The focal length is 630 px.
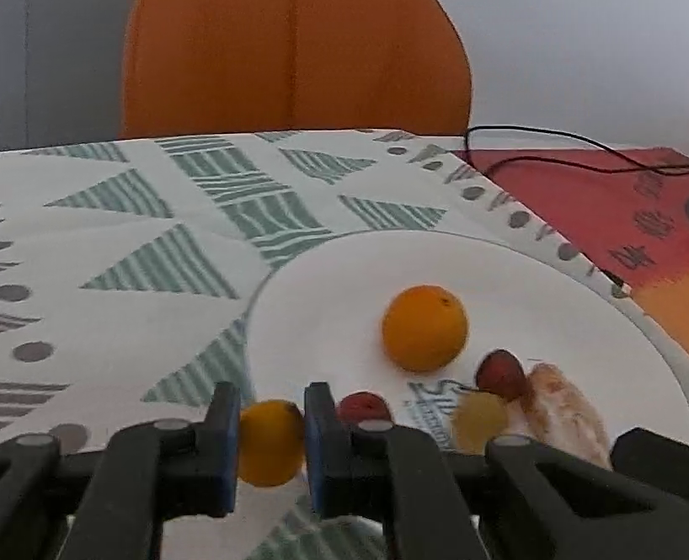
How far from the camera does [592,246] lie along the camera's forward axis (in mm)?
476

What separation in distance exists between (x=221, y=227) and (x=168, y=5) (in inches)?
14.70

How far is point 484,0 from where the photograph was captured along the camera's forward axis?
42.47 inches

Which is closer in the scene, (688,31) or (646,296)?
(646,296)

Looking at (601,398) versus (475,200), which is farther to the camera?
(475,200)

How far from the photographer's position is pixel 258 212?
391 mm

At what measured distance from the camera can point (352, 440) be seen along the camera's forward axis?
0.109m

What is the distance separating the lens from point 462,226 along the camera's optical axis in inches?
17.20

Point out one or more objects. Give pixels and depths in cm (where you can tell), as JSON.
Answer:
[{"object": "yellowish fruit", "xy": [479, 419], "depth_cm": 24.3}, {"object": "orange chair", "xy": [294, 32], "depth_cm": 75.3}, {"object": "white plate", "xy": [332, 293], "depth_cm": 29.5}, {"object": "larger orange", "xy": [424, 327], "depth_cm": 27.9}, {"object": "red fruit", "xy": [363, 407]}, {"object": "small orange", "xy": [270, 442], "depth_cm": 13.2}]

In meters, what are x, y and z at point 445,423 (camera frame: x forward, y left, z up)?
(0.271, -0.045, -0.063)

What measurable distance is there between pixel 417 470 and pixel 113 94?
5.564ft

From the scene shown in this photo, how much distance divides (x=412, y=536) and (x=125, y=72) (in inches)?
24.15

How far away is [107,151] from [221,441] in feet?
1.245

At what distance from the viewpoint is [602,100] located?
36.12 inches

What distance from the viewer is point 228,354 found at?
28.2 cm

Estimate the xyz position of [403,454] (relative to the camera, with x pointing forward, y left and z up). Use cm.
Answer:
(9.8, -1.0, -2.8)

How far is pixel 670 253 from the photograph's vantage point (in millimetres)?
502

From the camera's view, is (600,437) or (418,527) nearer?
(418,527)
